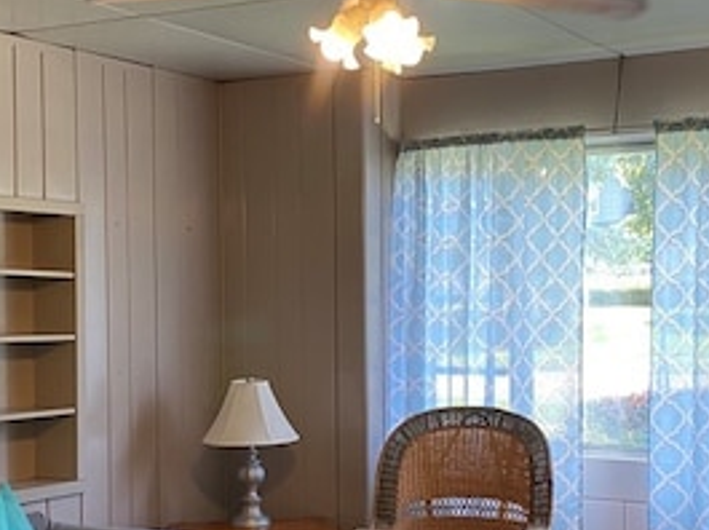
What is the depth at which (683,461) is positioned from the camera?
15.3ft

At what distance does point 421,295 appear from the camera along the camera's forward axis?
528cm

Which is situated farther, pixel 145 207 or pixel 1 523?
pixel 145 207

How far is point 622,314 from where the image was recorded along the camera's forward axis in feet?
16.3

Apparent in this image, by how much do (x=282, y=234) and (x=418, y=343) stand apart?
79cm

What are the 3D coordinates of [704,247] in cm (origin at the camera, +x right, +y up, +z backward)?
(134, 7, -467)

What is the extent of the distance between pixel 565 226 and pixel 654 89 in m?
0.64

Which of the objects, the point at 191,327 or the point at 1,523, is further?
the point at 191,327

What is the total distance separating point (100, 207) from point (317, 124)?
1.02 metres

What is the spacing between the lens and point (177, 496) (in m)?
5.27

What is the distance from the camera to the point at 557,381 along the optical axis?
4.98m

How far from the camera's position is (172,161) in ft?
17.7

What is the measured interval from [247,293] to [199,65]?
3.31 ft

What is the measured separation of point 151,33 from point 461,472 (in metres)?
2.05

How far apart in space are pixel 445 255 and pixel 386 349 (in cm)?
49

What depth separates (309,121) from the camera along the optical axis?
5.44 metres

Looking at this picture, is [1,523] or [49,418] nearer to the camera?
[1,523]

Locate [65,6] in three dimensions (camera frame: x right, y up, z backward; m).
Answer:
(-0.95, 0.84, -4.22)

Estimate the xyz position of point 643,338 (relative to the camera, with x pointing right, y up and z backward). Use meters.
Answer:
(1.17, -0.30, -4.93)

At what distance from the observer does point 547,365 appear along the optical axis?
4999 millimetres

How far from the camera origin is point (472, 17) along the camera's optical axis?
14.2 ft
